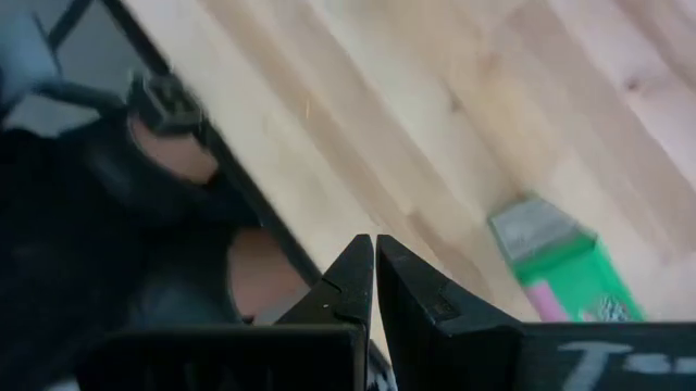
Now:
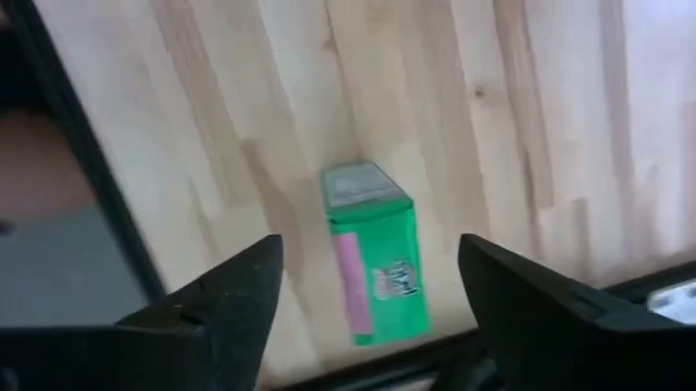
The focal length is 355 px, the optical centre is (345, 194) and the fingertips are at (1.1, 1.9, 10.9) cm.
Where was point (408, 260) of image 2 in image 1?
[612, 294]
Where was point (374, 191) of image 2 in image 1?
[549, 233]
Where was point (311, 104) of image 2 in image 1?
[456, 162]
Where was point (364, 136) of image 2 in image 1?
[517, 172]
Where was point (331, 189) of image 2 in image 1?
[503, 236]
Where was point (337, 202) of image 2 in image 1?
[515, 253]
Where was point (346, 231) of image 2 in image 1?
[535, 280]
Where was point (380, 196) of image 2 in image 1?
[556, 237]
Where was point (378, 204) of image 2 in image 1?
[558, 248]
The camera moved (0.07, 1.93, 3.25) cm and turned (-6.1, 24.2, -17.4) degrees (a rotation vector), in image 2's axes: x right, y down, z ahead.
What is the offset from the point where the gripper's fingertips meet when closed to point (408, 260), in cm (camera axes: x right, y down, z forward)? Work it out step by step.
In image 1: (612, 294)
Lens distortion: small, but the shift is too small to rely on once the turn is undone
Depth ≈ 16.5 cm
Right of the camera = (x − centre x) × depth ÷ focal length = (408 − 345) × 16.5 ÷ 355 = 2.9 cm
Down from the camera = (y − centre y) × depth ÷ focal length = (260 − 194) × 16.5 ÷ 355 = 3.1 cm
Offset = (right, down, depth) − fingertips = (2.9, 3.1, 16.5) − (1.1, 1.9, 10.9) = (1.8, 1.2, 5.6) cm
Is that point where the fingertips would close? no
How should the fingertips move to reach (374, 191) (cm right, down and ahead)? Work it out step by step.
In image 1: (549, 233)
Lens distortion: small
Corrected for the turn = (549, 233) rotated by (6.1, -24.2, 17.4) degrees = (369, 223)
Parallax in y = 223 − 191 = 32 px
Pixels from centre = 223 − 194 = 29 px
Depth = (focal length × move down − pixels from centre × move ahead) ÷ parallax = (355 × 1.93 − 29 × 3.25) ÷ 32 = (685.15 − 94.25) ÷ 32 = 590.9 ÷ 32 = 18.5 cm
Right of the camera = (x − centre x) × depth ÷ focal length = (374 − 345) × 18.5 ÷ 355 = 1.5 cm
Down from the camera = (y − centre y) × depth ÷ focal length = (191 − 194) × 18.5 ÷ 355 = -0.2 cm
Offset = (right, down, depth) − fingertips = (1.5, -0.2, 18.5) − (1.1, 1.9, 10.9) = (0.4, -2.1, 7.6) cm
Is that point where the fingertips would close? no
